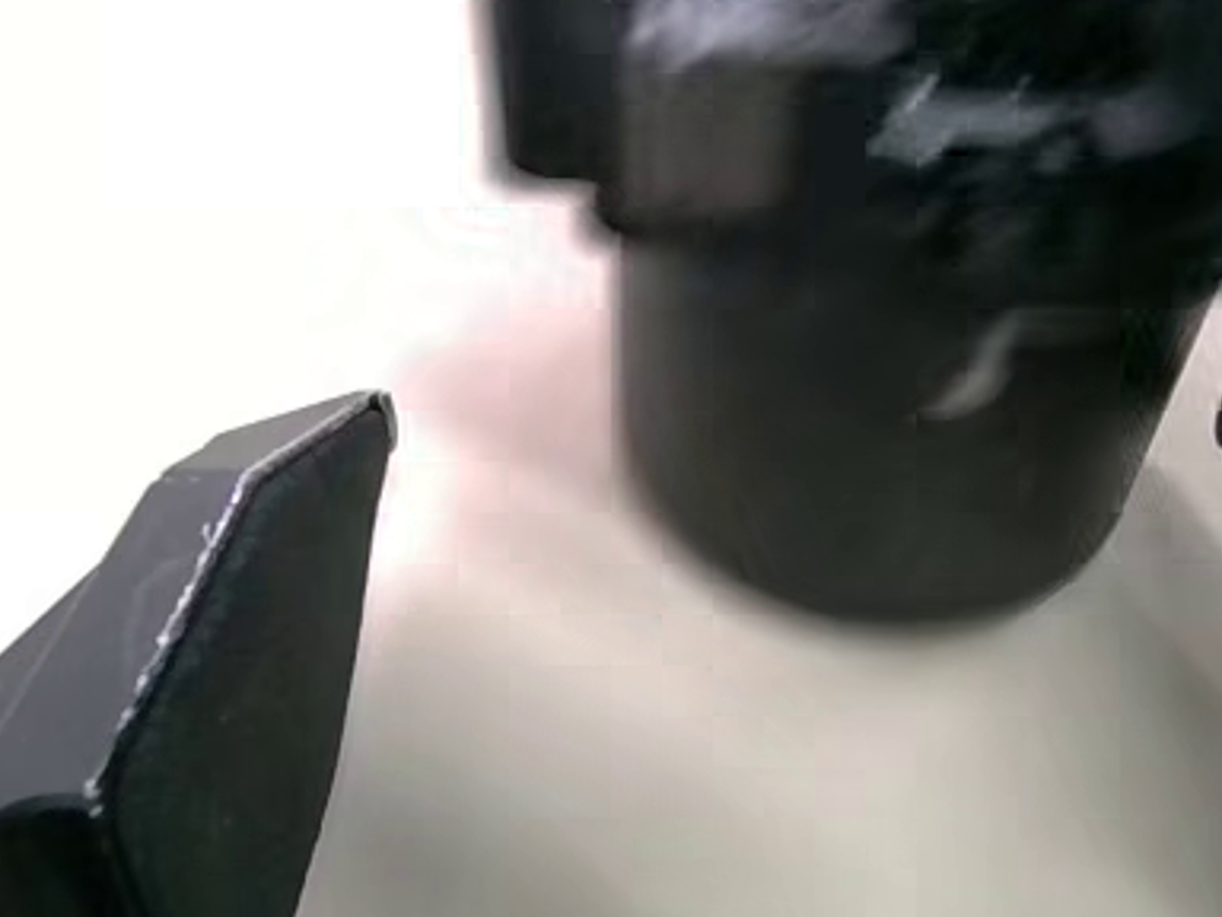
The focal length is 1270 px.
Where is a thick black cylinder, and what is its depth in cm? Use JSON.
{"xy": [892, 447], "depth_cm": 8.8}
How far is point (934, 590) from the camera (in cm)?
10.0
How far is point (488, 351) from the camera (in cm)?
12.2
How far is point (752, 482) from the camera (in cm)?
9.6
